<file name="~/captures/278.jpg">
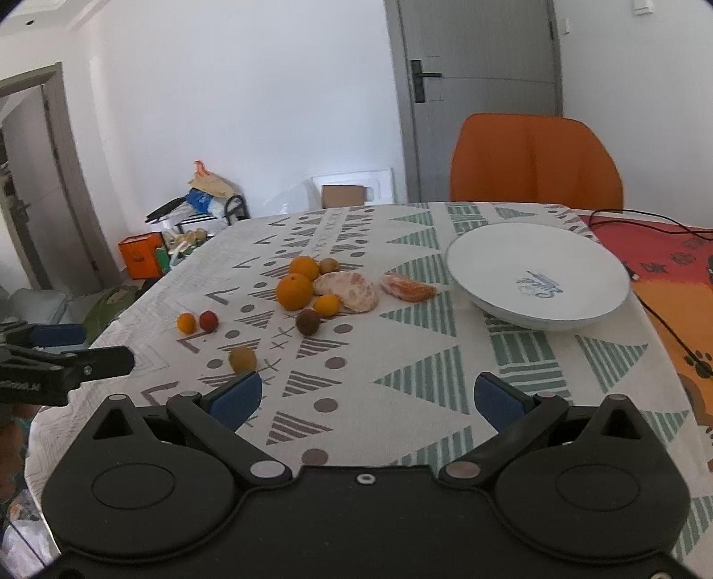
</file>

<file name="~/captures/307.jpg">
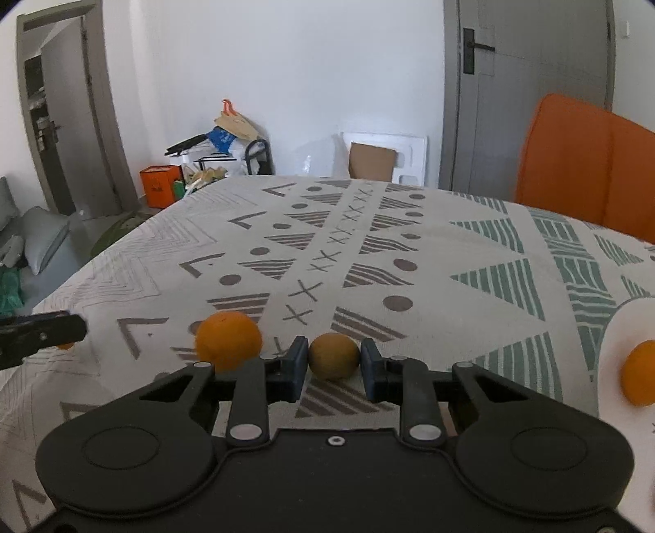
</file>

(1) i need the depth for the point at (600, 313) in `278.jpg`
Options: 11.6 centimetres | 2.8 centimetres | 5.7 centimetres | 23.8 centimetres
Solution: 23.8 centimetres
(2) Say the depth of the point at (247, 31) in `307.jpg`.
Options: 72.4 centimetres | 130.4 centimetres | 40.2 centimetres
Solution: 130.4 centimetres
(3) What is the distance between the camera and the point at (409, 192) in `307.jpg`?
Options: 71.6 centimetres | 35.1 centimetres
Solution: 35.1 centimetres
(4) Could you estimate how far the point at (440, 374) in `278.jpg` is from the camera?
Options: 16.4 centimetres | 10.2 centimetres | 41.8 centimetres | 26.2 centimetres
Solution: 26.2 centimetres
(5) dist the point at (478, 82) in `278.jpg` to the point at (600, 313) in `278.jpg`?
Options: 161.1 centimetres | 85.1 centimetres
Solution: 161.1 centimetres
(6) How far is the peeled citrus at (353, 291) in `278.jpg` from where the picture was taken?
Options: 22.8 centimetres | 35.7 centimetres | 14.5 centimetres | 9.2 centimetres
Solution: 35.7 centimetres
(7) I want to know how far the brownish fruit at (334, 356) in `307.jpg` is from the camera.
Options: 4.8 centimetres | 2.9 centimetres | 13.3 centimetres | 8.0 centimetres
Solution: 13.3 centimetres
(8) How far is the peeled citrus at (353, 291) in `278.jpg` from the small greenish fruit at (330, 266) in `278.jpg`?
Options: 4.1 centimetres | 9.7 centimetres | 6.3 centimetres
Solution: 6.3 centimetres
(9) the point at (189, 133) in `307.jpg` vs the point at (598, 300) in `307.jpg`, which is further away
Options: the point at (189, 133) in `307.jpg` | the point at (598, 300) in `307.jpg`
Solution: the point at (189, 133) in `307.jpg`
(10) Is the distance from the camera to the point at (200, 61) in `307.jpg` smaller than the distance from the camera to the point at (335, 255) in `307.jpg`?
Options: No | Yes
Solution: No
